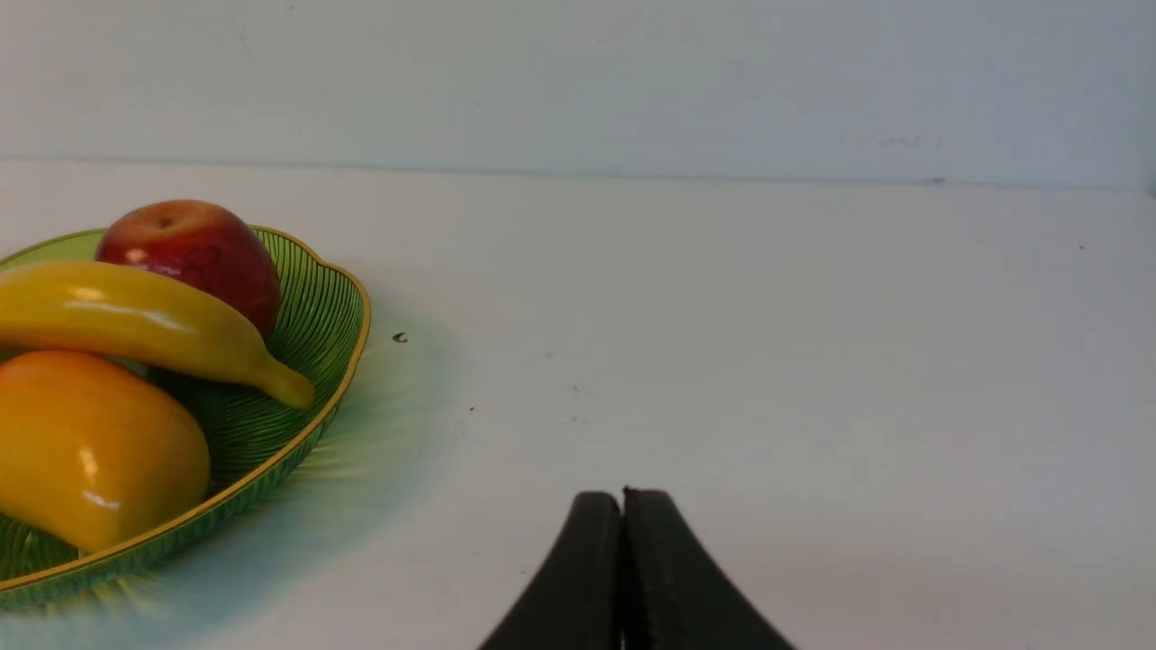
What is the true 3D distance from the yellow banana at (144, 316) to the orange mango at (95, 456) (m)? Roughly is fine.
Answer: Estimated: 0.06 meters.
